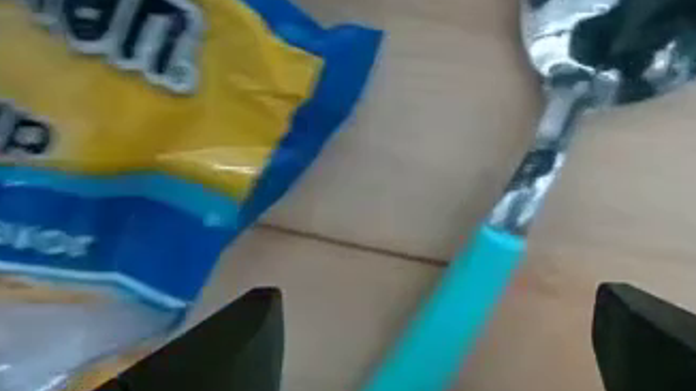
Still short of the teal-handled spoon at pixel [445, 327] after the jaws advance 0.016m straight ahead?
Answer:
yep
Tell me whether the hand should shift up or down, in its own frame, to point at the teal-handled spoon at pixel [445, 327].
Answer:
down
